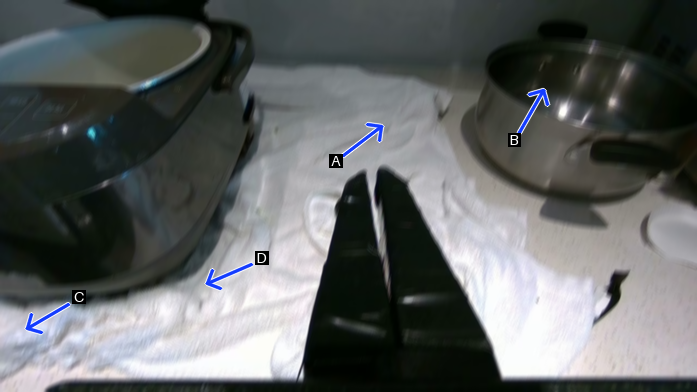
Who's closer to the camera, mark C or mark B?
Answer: mark C
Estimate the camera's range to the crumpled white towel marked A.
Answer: approx. 49.1 cm
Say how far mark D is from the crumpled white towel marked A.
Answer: approx. 30.4 cm
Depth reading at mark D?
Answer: approx. 31.8 cm
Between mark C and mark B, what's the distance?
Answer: approx. 62.9 cm
